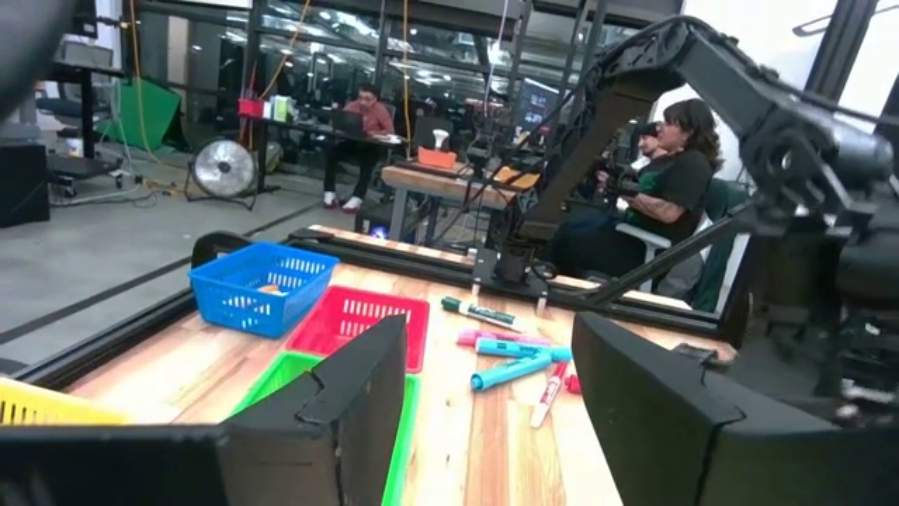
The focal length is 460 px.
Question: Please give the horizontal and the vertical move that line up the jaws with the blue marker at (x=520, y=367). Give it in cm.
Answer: 6.3 cm right and 22.7 cm down, then it's aligned.

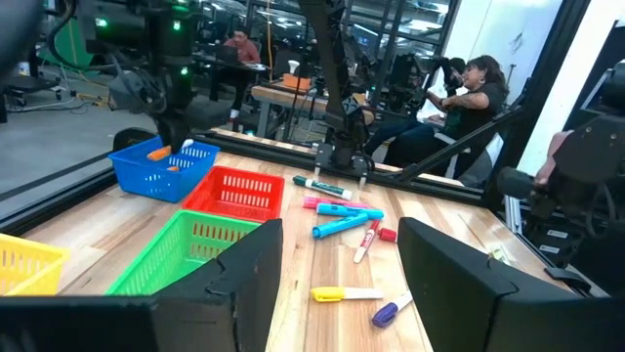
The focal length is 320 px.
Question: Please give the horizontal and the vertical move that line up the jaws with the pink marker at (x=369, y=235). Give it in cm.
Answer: 7.4 cm right and 19.4 cm down, then it's aligned.

